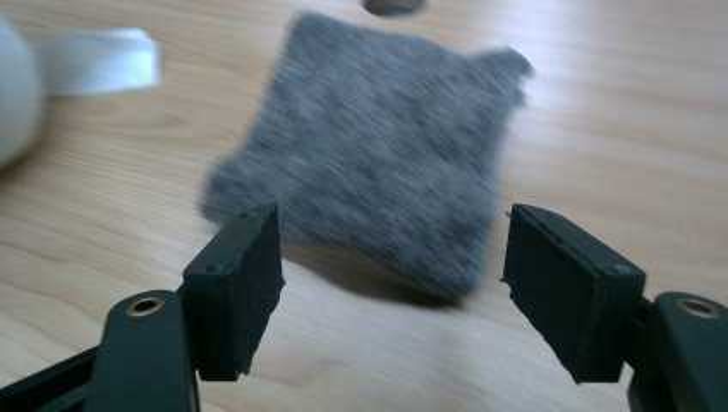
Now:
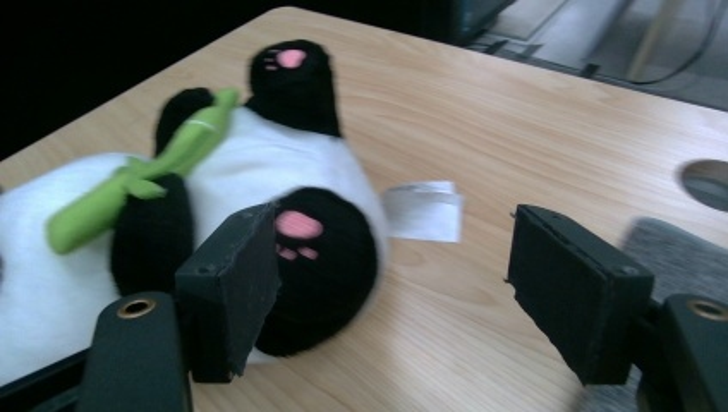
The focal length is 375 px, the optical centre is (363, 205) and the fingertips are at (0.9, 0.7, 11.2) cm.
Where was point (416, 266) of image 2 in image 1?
[107, 112]
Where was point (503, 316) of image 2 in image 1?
[190, 132]
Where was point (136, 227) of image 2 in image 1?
out of view
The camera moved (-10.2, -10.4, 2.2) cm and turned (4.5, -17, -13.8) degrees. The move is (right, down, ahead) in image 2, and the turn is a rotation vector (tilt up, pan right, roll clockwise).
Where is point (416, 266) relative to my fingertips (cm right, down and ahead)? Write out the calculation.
Same point in image 1: (107, 112)
Lens distortion: small
With the camera's turn undone = (107, 112) rotated by (-4.5, 17, 13.8) degrees = (269, 115)
Disparity in y = 115 - 266 = -151 px
Pixels from centre = 115 - 205 = -90 px
Depth = (focal length × move down - pixels from centre × move ahead) / disparity = (375 × (-10.4) - (-90) × 2.2) / (-151) = (-3900 - (-198)) / (-151) = -3702 / (-151) = 24.5 cm
Right of the camera = (x - centre x) × depth / focal length = (416 - 363) × 24.5 / 375 = 3.5 cm
Down from the camera = (y - centre y) × depth / focal length = (266 - 205) × 24.5 / 375 = 4.0 cm
Offset = (right, down, depth) - fingertips = (3.5, 4.0, 24.5) - (0.9, 0.7, 11.2) = (2.6, 3.3, 13.3) cm
Between the fingers? no
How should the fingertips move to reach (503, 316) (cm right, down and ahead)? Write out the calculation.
Same point in image 1: (190, 132)
Lens distortion: small
With the camera's turn undone = (190, 132) rotated by (-4.5, 17, 13.8) degrees = (329, 144)
Disparity in x = 329 - 503 = -174 px
Pixels from centre = 329 - 363 = -34 px
Depth = (focal length × move right - pixels from centre × move ahead) / disparity = (375 × (-10.2) - (-34) × 2.2) / (-174) = (-3825 - (-74.8)) / (-174) = -3750.2 / (-174) = 21.6 cm
Right of the camera ≈ 8.2 cm
Down from the camera ≈ 6.5 cm
Offset = (right, down, depth) - fingertips = (8.2, 6.5, 21.6) - (0.9, 0.7, 11.2) = (7.3, 5.8, 10.4) cm
Between the fingers? no
